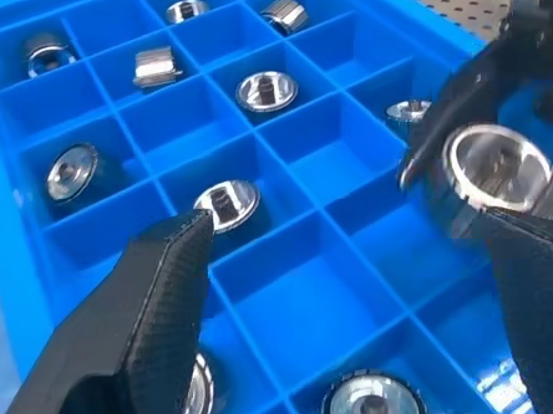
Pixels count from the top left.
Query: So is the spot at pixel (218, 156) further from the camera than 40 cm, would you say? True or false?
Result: false
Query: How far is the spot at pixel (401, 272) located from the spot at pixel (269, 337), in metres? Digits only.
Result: 0.06
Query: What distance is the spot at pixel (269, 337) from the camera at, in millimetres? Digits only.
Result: 201
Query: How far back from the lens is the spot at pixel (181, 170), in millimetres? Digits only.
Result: 228
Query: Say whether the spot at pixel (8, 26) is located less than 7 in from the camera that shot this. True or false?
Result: false
